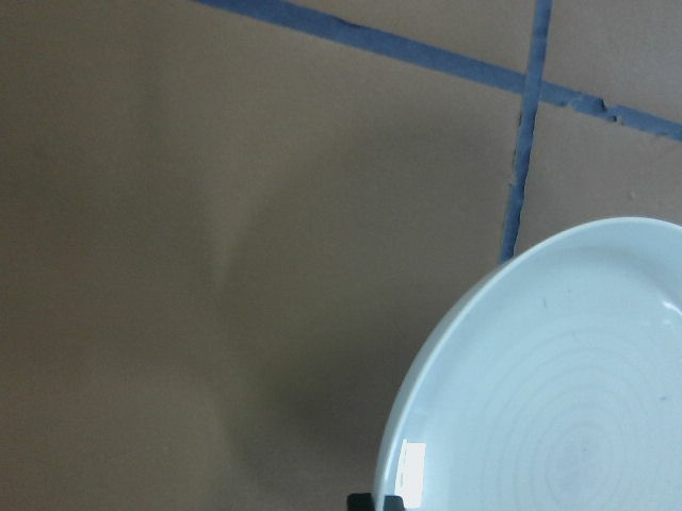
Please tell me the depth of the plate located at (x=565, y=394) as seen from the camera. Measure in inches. 7.5 in
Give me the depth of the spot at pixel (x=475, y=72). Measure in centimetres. 22.7 cm
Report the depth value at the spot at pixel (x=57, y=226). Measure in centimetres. 17.2 cm
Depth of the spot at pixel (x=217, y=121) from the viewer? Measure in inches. 7.4 in
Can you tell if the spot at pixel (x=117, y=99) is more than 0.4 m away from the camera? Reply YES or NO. NO
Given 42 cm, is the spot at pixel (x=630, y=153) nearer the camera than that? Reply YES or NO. YES
